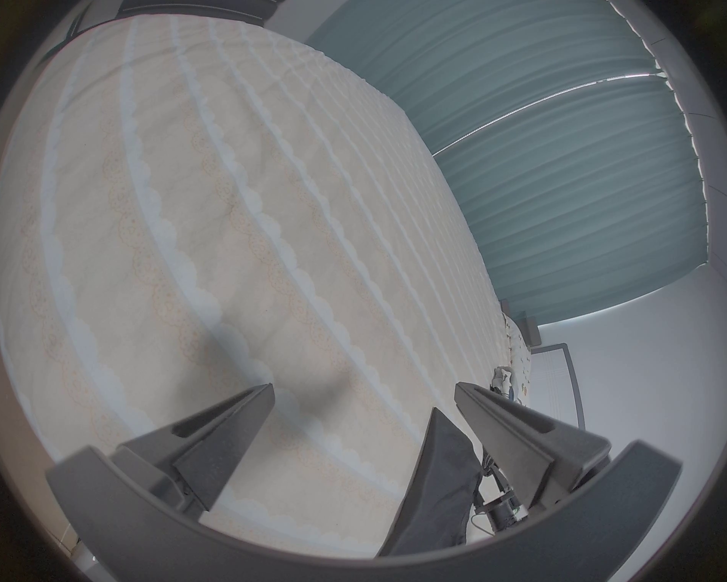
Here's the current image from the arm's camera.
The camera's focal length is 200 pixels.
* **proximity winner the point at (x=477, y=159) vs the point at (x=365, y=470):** the point at (x=365, y=470)
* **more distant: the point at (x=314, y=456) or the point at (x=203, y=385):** the point at (x=314, y=456)
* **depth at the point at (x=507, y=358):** 0.935 m
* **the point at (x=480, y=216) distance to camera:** 1.300 m
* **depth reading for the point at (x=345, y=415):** 0.157 m
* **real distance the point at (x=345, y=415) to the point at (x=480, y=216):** 1.594 m
